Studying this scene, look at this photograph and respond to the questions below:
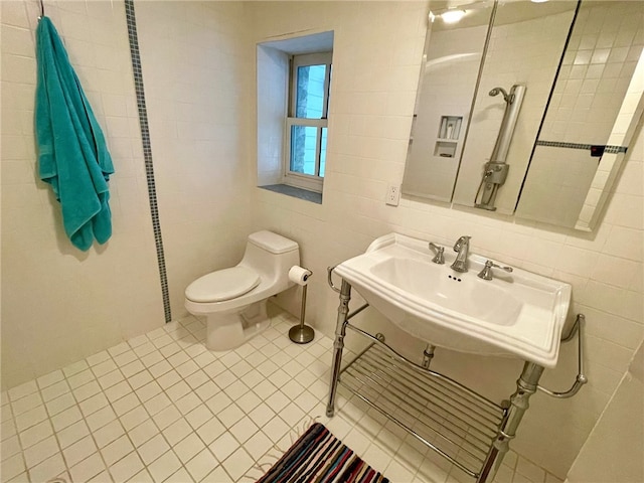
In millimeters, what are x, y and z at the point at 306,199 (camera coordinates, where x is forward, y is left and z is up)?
(1850, 99, 265)

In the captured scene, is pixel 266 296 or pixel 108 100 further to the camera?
pixel 266 296

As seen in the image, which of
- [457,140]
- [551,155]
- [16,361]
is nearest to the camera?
[551,155]

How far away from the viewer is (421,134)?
1276 millimetres

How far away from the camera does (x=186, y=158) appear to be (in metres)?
1.76

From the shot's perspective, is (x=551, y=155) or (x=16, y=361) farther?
(x=16, y=361)

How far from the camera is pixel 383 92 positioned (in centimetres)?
134

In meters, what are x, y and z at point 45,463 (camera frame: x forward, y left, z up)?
(1.16, 1.09, -0.88)

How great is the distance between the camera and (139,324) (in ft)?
6.02

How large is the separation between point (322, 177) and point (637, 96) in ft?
5.04

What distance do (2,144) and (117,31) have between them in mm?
693

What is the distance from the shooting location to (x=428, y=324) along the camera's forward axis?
88 centimetres

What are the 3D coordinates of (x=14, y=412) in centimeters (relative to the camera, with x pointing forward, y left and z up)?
(134, 141, -78)

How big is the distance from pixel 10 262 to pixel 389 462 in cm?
188

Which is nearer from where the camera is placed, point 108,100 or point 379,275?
point 379,275

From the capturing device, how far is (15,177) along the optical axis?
4.05 feet

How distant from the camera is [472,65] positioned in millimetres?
1120

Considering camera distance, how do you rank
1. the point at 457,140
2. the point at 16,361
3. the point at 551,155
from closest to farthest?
the point at 551,155, the point at 457,140, the point at 16,361

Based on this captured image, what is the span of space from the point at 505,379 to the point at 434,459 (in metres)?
0.47

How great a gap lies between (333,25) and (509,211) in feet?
3.94

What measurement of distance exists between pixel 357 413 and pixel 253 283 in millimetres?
893

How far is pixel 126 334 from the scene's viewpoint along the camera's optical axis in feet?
5.88

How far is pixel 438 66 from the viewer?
118cm
